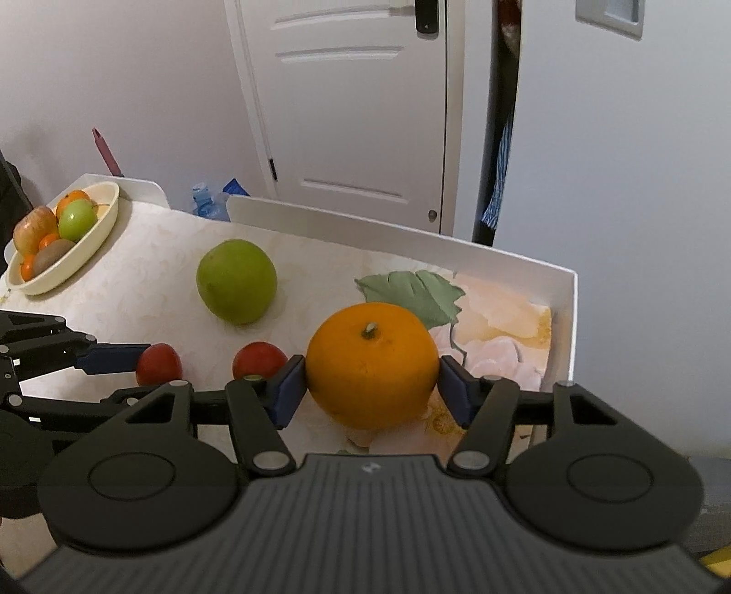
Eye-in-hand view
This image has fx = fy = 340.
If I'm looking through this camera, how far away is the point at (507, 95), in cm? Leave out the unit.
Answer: 20.1
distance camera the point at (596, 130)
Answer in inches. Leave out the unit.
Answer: 6.8
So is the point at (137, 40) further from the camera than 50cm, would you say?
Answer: yes
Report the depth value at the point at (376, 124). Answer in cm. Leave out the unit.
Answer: 107.7
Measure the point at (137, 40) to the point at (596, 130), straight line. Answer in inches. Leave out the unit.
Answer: 46.4
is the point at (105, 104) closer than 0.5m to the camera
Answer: no
